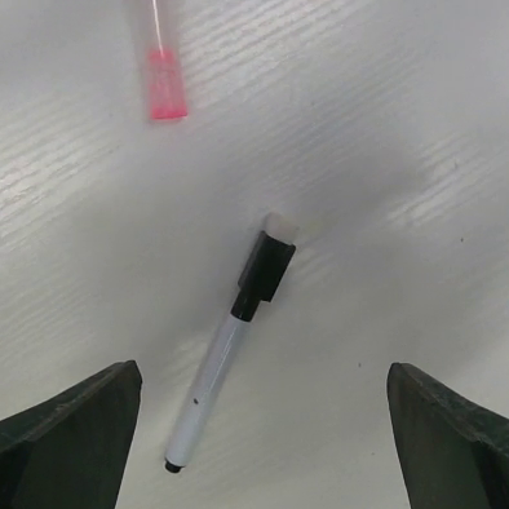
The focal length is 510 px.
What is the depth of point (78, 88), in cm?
16.1
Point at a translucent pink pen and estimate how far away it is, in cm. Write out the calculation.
Location: (166, 85)
Opposite edges: (145, 60), (179, 56)
Span in the image = sqrt((179 - 145)^2 + (60 - 56)^2) = 34 px
Actual span: about 1.1 cm
Distance = focal length * actual span / span in the image = 510 * 1.1 / 34 = 16.5 cm
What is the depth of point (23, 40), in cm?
15.3
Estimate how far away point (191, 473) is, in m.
0.21
